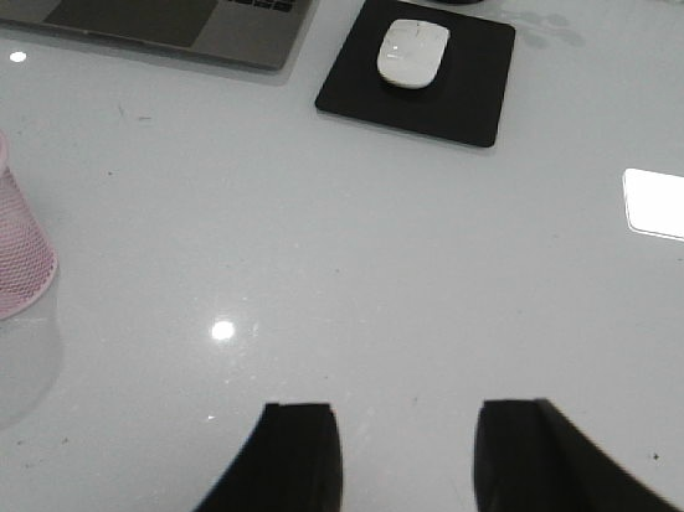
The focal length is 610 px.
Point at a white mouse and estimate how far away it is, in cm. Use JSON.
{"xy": [412, 48], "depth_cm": 57.5}
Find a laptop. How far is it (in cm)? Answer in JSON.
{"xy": [246, 31], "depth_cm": 58.7}
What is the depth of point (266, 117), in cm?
53.0
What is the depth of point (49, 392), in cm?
36.0
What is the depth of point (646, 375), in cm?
41.2
